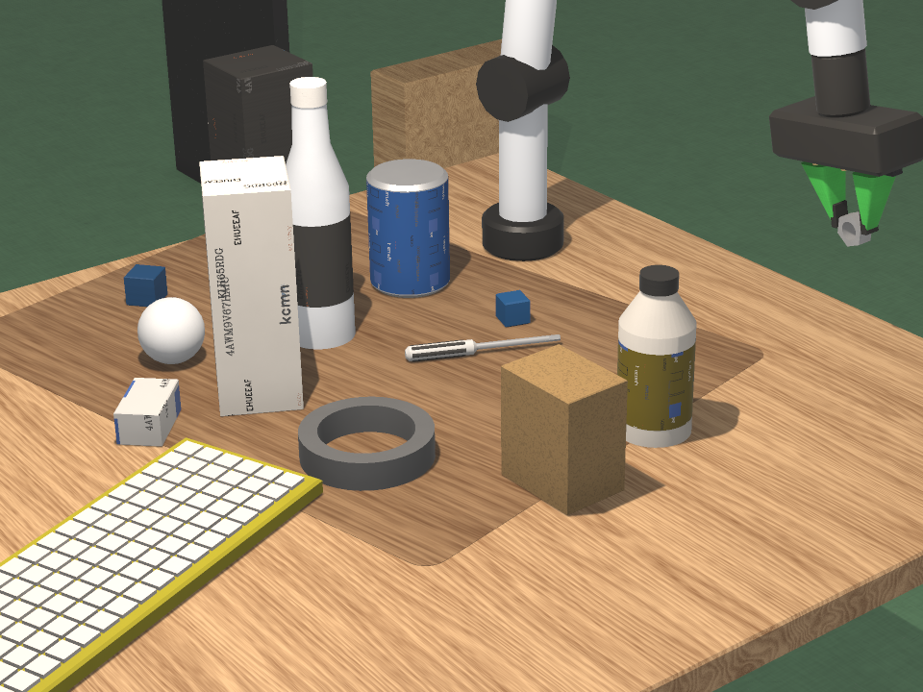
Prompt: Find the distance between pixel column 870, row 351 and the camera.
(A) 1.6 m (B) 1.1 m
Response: (A) 1.6 m

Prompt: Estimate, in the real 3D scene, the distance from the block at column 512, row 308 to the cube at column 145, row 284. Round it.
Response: 0.3 m

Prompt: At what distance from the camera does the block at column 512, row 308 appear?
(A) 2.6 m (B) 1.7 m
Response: (B) 1.7 m

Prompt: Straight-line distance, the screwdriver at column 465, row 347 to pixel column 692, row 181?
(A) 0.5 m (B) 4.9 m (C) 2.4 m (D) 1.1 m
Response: (C) 2.4 m

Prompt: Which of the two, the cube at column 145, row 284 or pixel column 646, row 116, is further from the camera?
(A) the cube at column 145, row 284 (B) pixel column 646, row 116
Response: (B) pixel column 646, row 116

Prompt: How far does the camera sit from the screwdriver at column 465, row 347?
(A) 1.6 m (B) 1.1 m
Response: (A) 1.6 m

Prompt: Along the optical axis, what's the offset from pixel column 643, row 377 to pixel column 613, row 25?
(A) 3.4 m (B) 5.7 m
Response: (A) 3.4 m

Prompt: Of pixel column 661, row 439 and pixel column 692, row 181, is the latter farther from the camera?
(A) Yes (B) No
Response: (A) Yes

